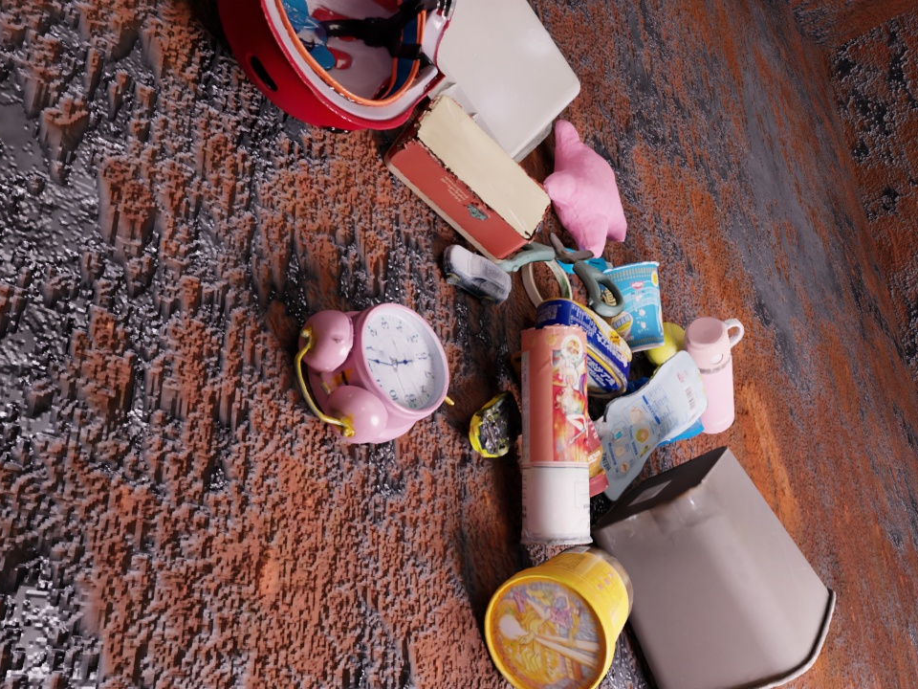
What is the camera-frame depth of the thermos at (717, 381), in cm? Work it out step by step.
Edge pixels: (716, 318), (704, 432)
Physical size parallel to the image plane ≈ 16.0 cm
Size in pixels = √((716 − 704)² + (432 − 318)²) = 115 px
Focal length ≈ 880 px
Depth = focal length × physical size / size in pixels = 880 × 16.0 / 115 = 122.4 cm
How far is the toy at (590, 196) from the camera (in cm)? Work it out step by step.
Edge pixels: (556, 120), (622, 242)
Physical size parallel to the image plane ≈ 18.5 cm
Size in pixels = √((622 − 556)² + (242 − 120)²) = 139 px
Depth = focal length × physical size / size in pixels = 880 × 18.5 / 139 = 117.1 cm
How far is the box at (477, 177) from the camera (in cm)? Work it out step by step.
Edge pixels: (407, 127), (531, 239)
Physical size parallel to the image plane ≈ 17.4 cm
Size in pixels = √((531 − 407)² + (239 − 127)²) = 167 px
Depth = focal length × physical size / size in pixels = 880 × 17.4 / 167 = 91.7 cm
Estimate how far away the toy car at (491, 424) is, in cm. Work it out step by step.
Edge pixels: (499, 393), (499, 457)
Physical size parallel to the image plane ≈ 6.4 cm
Size in pixels = 457 − 393 = 64 px
Depth = focal length × physical size / size in pixels = 880 × 6.4 / 64 = 88.0 cm
